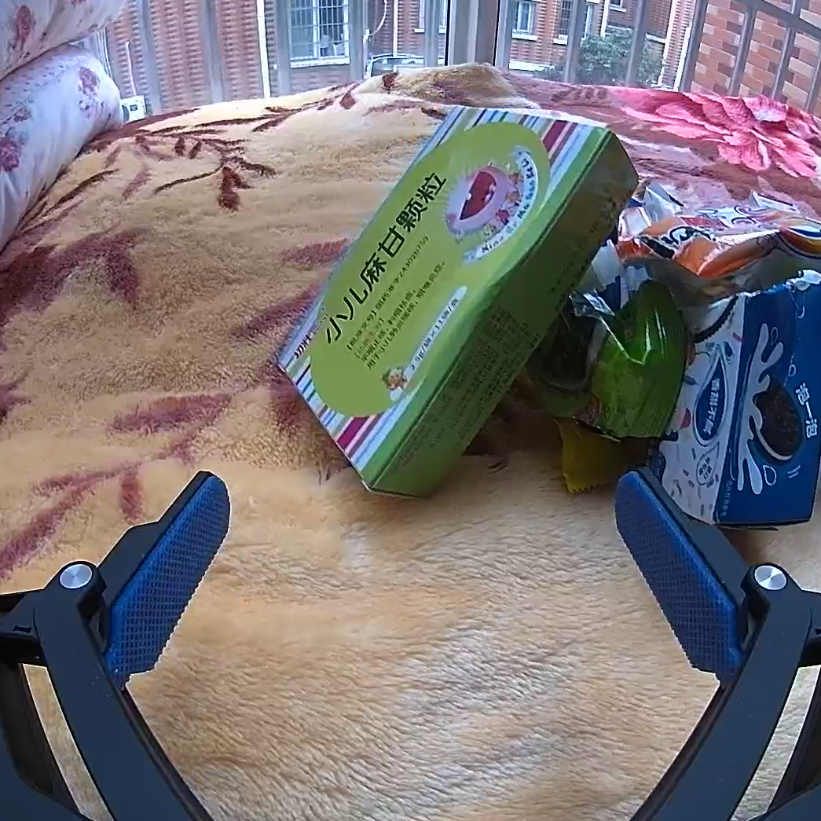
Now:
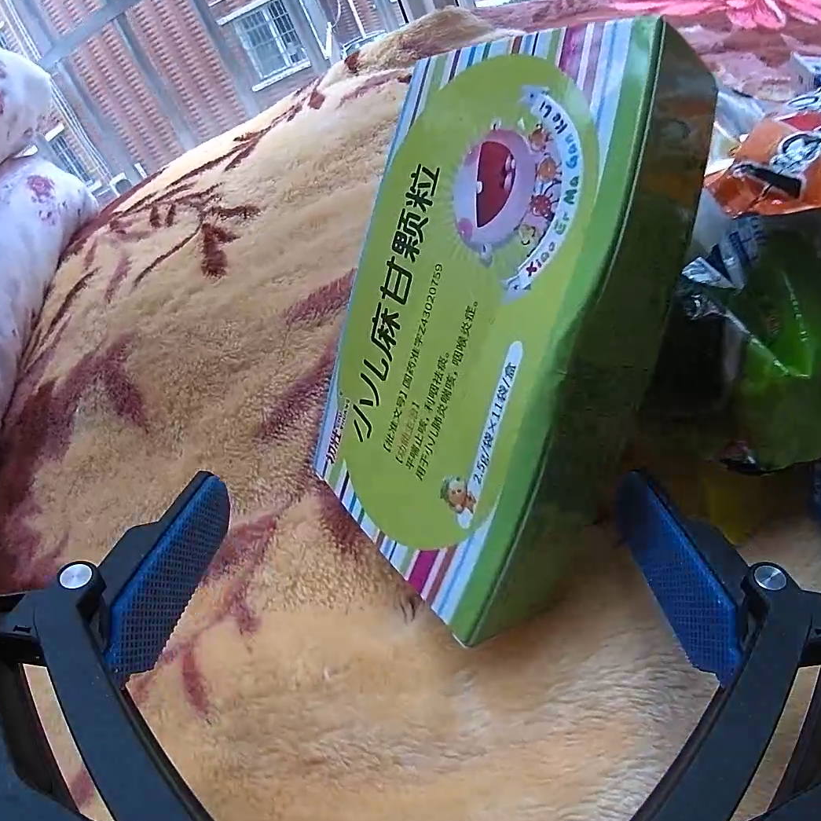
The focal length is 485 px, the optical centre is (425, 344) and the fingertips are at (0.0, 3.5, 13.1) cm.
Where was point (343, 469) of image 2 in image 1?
[306, 362]
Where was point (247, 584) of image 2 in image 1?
[194, 437]
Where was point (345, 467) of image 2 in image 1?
[308, 361]
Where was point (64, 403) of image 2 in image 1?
[58, 266]
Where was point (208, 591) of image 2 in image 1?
[155, 436]
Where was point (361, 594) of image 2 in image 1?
[287, 462]
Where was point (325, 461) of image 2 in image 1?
[291, 357]
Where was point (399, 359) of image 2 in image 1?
[377, 290]
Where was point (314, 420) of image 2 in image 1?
[284, 334]
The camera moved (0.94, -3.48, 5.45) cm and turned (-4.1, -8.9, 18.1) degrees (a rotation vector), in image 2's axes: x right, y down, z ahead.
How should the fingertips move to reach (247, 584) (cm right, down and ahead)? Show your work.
Same point in image 1: (194, 437)
Lens distortion: too large to triangulate
Depth ≈ 14.7 cm
Right of the camera ≈ -6.2 cm
Down from the camera ≈ 8.4 cm
From the fingertips = (right, down, depth) - fingertips = (-6.2, 8.4, 14.7) - (0.0, 3.5, 13.1) = (-6.2, 4.9, 1.6) cm
Between the fingers? no
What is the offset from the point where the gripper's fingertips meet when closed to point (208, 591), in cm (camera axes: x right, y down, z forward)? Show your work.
Same point in image 1: (155, 436)
Lens distortion: too large to triangulate
Depth ≈ 14.8 cm
Right of the camera ≈ -8.0 cm
Down from the camera ≈ 9.1 cm
From the fingertips = (right, down, depth) - fingertips = (-8.0, 9.1, 14.8) - (0.0, 3.5, 13.1) = (-8.0, 5.6, 1.7) cm
Between the fingers? no
